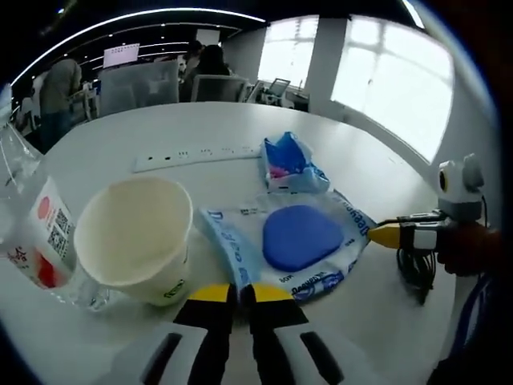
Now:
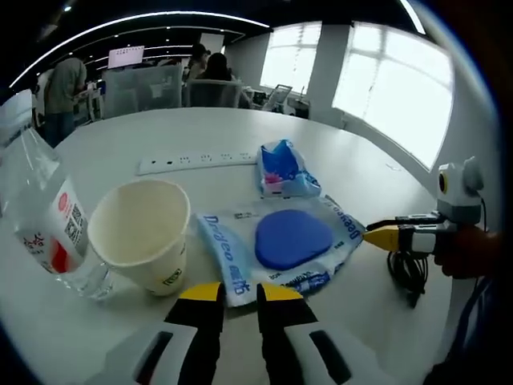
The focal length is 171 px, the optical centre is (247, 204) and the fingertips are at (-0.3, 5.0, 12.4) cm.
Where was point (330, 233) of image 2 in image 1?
[340, 230]
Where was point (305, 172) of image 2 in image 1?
[312, 165]
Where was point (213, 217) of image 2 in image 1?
[218, 213]
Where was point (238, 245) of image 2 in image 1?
[245, 245]
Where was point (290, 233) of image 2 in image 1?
[300, 231]
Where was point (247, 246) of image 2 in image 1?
[255, 246]
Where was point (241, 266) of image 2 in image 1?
[250, 268]
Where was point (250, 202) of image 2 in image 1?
[256, 197]
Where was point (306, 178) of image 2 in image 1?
[314, 172]
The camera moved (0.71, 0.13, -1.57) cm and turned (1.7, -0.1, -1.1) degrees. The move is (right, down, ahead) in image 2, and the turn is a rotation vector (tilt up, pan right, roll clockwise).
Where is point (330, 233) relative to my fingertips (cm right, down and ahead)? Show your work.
In image 1: (340, 230)
Lens distortion: too large to triangulate
Estimated depth ≈ 20.6 cm
Right of the camera ≈ 11.1 cm
Down from the camera ≈ 3.9 cm
From the fingertips = (right, down, depth) − fingertips = (11.1, 3.9, 20.6) − (-0.3, 5.0, 12.4) = (11.4, -1.1, 8.2) cm
Is that point where the fingertips would close? no
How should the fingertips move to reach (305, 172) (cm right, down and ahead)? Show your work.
In image 1: (312, 165)
Lens distortion: small
With the camera's turn undone = (312, 165) rotated by (-1.7, 0.1, 1.1) degrees = (313, 172)
Shift in x = 313 − 305 = 8 px, too small to triangulate
Estimated depth ≈ 26.6 cm
Right of the camera ≈ 9.6 cm
Down from the camera ≈ -5.3 cm
From the fingertips = (right, down, depth) − fingertips = (9.6, -5.3, 26.6) − (-0.3, 5.0, 12.4) = (9.9, -10.3, 14.2) cm
Is that point where the fingertips would close? no
